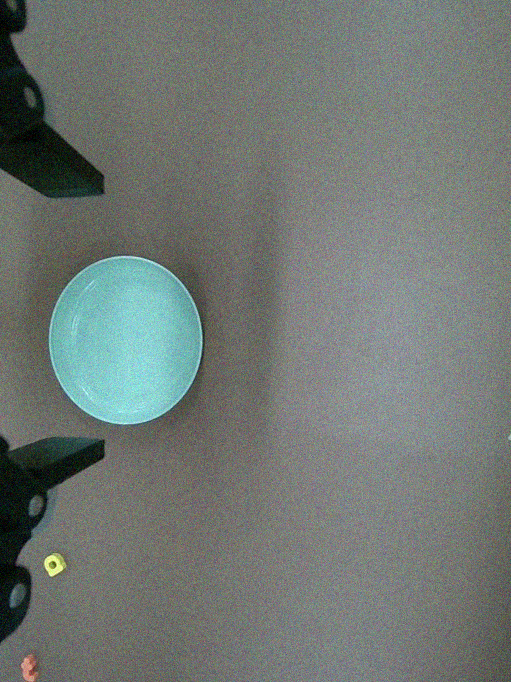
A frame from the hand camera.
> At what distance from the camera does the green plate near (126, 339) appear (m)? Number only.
0.507
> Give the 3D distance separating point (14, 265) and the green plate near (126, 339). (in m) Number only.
0.192
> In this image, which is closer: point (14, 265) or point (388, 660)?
point (388, 660)
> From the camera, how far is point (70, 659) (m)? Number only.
0.532
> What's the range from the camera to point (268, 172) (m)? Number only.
0.472
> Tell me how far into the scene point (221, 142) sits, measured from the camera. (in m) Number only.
0.483
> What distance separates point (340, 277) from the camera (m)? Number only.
0.457
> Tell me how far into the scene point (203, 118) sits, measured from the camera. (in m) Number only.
0.487
